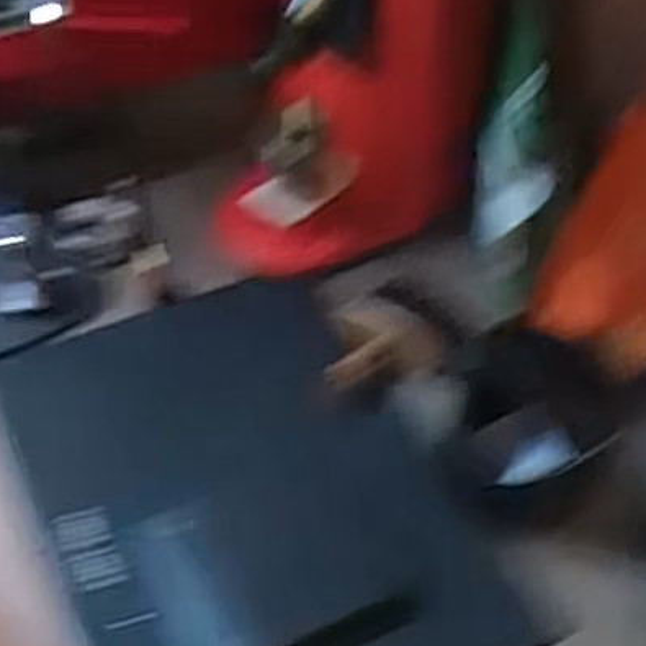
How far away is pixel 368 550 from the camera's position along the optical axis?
0.653 m

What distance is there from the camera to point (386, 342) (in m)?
0.777

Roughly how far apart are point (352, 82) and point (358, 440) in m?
0.326

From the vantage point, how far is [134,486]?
0.799m

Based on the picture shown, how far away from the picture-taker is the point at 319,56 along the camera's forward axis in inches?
33.82

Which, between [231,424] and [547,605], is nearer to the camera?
[547,605]

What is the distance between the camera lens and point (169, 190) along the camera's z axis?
90.6cm

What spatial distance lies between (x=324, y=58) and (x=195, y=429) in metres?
0.336

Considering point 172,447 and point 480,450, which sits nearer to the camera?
point 480,450

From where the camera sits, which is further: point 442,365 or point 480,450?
point 442,365

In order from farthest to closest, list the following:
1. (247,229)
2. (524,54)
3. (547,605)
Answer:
(247,229), (524,54), (547,605)

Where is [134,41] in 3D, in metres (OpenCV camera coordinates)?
(-0.164, -0.244, 0.869)

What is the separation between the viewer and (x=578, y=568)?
0.673 metres

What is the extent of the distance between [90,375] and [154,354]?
0.055 m

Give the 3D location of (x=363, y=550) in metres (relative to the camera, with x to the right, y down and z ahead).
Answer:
(0.027, 0.152, 0.654)

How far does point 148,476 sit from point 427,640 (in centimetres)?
28.3

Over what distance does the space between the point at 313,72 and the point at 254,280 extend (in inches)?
7.47

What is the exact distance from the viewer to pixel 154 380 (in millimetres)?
813

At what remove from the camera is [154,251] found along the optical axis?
87.3 centimetres

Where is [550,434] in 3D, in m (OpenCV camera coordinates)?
(0.163, 0.080, 0.709)

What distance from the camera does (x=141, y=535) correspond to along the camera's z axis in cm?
66.9

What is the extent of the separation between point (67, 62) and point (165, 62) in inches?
3.40

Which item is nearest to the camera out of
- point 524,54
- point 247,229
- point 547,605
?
point 547,605
